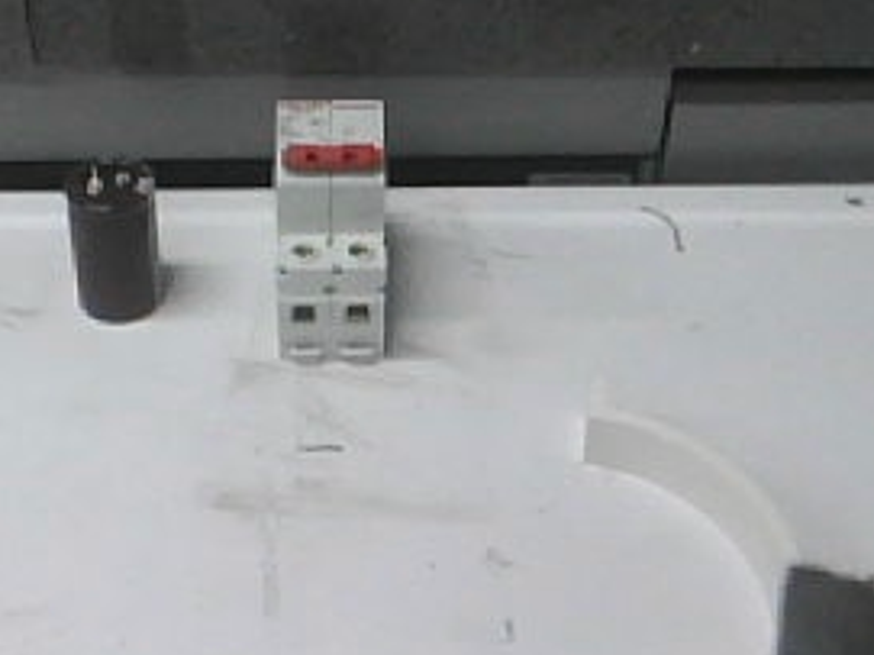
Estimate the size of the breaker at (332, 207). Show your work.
Actual size ≈ 8.3 cm
Edge pixels: (332, 101), (332, 356)
Size in the image = 356 - 101 = 255 px
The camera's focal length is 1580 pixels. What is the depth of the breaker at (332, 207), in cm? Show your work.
Depth = focal length · actual size / size in the image = 1580 · 8.3 / 255 = 51.4 cm
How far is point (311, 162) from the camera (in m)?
0.495
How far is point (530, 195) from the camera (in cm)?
59.3
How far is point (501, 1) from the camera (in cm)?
53.4
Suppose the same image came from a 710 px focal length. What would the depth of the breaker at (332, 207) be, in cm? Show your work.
Depth = focal length · actual size / size in the image = 710 · 8.3 / 255 = 23.1 cm
